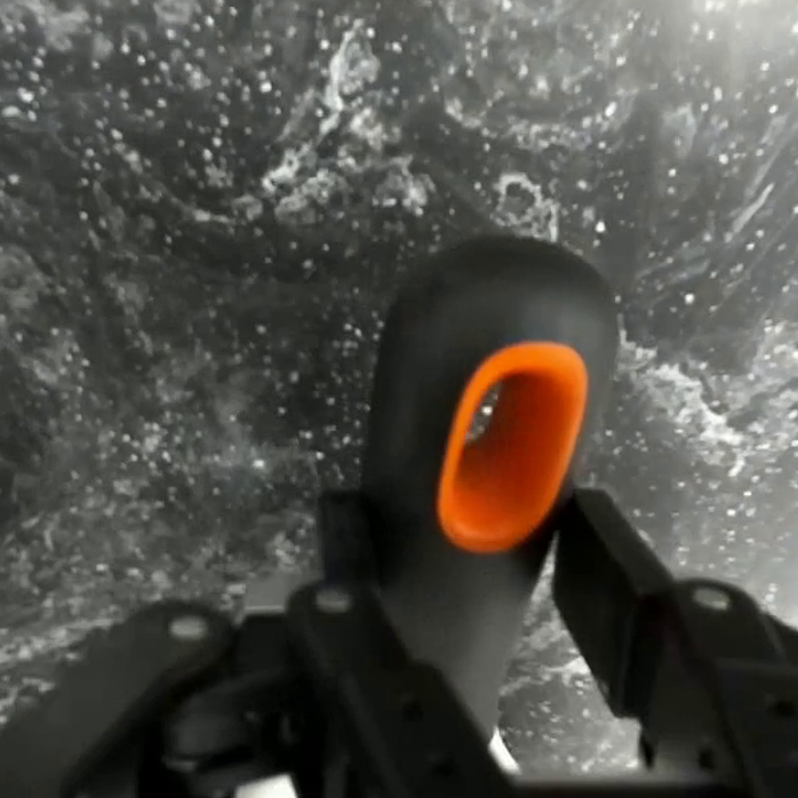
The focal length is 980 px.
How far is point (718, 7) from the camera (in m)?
0.17
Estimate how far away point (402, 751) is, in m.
0.09
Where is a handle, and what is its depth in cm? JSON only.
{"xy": [502, 319], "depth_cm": 14.0}
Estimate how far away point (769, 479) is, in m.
0.23
